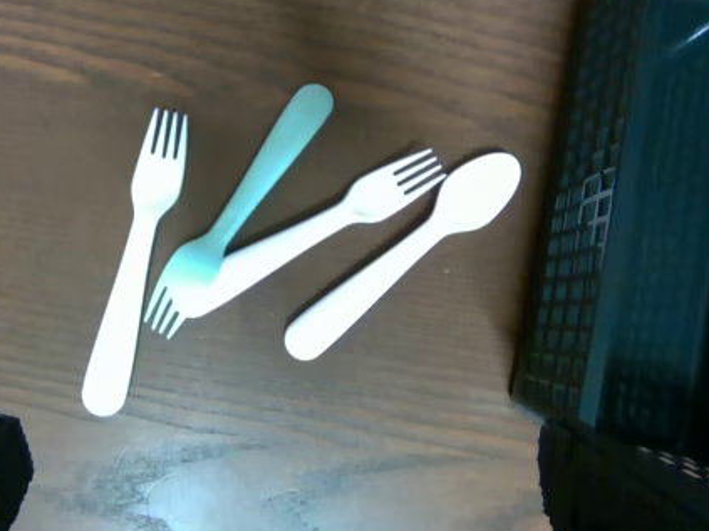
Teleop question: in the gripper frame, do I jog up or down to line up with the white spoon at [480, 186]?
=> down
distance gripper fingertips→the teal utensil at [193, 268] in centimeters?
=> approx. 19.6 cm
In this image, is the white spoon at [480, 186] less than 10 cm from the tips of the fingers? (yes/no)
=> no
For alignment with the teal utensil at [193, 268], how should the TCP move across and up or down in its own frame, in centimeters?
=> left 4.3 cm and down 6.0 cm
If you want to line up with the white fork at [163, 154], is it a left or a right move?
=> left
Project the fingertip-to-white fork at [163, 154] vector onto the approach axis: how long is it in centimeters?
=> approx. 21.8 cm
